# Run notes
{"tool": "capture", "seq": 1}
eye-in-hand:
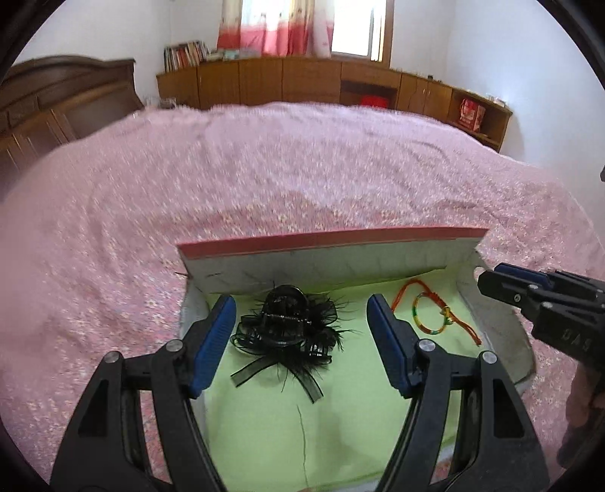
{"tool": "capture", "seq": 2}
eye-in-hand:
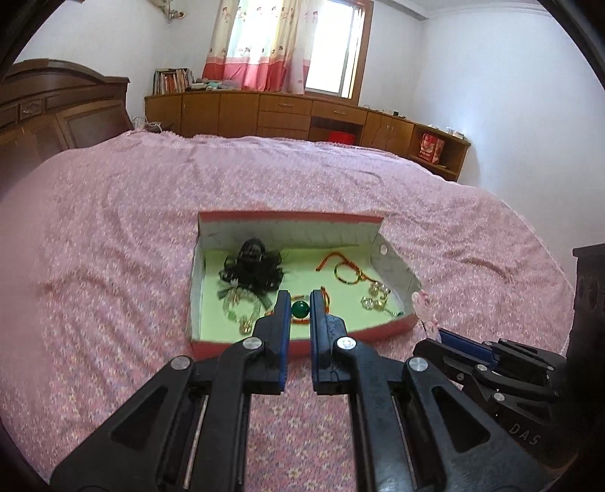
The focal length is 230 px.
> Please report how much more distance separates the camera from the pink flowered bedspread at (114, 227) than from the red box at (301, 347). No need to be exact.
roughly 125mm
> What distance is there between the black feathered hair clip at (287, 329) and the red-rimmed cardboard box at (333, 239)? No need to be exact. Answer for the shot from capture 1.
roughly 68mm
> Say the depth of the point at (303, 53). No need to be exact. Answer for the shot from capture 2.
roughly 1749mm
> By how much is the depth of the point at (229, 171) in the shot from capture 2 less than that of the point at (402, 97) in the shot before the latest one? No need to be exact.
1195mm
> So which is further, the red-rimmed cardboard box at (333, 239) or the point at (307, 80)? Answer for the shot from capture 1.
the point at (307, 80)
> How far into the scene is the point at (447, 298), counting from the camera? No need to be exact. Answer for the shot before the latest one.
roughly 212mm
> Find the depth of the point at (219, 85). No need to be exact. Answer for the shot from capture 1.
roughly 1584mm
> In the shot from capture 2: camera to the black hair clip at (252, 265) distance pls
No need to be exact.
roughly 287mm
